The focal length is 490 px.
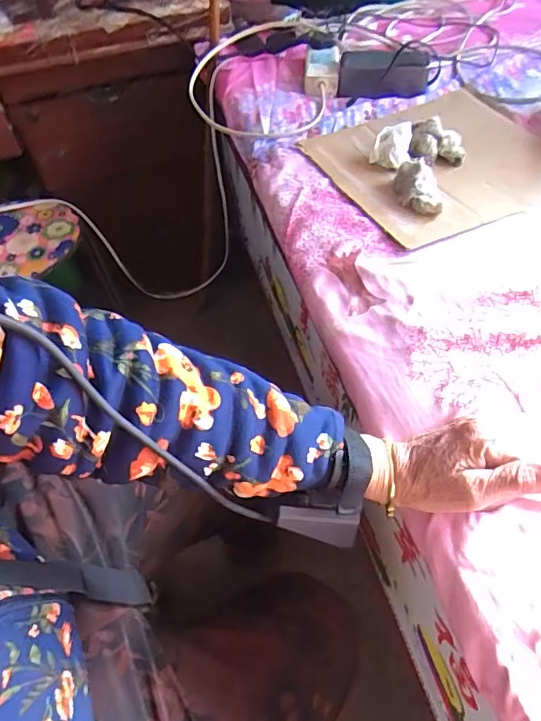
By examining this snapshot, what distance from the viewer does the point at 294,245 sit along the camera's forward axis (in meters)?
0.562

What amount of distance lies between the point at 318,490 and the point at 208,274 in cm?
97.6

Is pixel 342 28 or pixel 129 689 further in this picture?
pixel 342 28

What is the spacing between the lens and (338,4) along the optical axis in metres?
0.942

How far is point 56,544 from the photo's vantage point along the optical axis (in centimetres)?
42.9

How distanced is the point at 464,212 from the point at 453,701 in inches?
21.26

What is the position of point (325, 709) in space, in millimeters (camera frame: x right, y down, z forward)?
(52, 331, 460)

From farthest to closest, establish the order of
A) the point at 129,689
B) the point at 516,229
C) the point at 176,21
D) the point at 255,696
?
the point at 176,21, the point at 516,229, the point at 255,696, the point at 129,689

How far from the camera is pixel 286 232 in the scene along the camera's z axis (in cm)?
57.8

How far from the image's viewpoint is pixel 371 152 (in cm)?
62.3

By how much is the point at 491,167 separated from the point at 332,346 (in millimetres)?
350

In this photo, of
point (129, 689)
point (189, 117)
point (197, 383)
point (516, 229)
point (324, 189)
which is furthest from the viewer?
point (189, 117)

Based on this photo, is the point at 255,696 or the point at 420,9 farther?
the point at 420,9

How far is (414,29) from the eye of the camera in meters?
0.895

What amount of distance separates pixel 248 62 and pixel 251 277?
1.991ft

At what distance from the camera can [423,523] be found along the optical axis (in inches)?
14.71

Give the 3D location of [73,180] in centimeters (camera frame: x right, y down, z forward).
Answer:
(-41.1, -37.5, 101.1)

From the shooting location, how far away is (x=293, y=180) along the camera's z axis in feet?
2.025

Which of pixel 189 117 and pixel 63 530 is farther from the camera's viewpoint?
pixel 189 117

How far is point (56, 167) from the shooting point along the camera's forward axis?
3.195 ft

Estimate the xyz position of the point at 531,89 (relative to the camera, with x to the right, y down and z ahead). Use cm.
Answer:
(39.8, -41.5, 74.2)

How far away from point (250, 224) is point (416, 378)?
759mm

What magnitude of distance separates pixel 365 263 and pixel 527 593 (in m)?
0.336
